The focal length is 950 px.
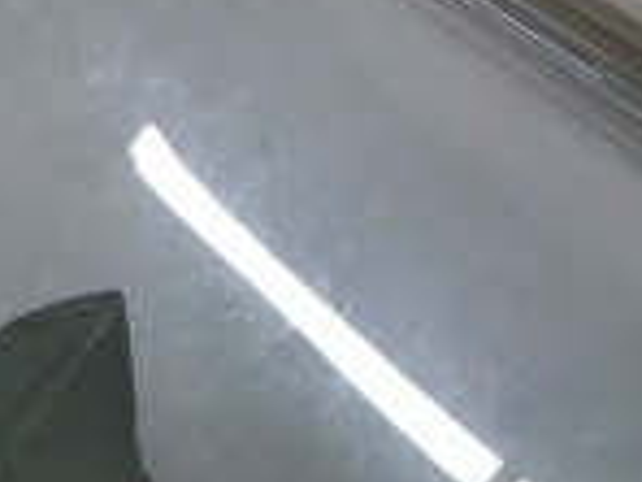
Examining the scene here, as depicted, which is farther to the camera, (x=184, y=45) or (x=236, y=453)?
(x=184, y=45)

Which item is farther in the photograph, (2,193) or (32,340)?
(2,193)

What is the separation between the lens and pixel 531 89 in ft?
0.439

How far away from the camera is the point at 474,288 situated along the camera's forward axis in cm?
11.7

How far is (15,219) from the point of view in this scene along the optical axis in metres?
0.129

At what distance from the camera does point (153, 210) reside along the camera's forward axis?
0.128 metres

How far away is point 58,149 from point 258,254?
3.4 cm

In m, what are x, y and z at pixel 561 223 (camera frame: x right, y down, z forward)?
(0.032, -0.002, 0.121)

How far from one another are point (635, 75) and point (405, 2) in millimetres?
37

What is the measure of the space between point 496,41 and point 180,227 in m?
0.054

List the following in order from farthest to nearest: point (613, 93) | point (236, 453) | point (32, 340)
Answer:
point (613, 93) > point (236, 453) > point (32, 340)

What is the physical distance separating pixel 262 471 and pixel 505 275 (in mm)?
38

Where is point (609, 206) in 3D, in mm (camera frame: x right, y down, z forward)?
(38, -5, 122)

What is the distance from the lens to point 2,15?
0.494 feet

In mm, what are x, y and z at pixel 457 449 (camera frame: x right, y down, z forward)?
(16, 24, 106)

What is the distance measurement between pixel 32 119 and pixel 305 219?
43mm

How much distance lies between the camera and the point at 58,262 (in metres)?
0.125

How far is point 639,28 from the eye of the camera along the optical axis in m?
0.136

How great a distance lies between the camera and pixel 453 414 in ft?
0.356

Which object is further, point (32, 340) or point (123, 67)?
point (123, 67)

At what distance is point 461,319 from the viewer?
0.115 meters

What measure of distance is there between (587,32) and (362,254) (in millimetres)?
49

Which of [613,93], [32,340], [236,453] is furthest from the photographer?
[613,93]
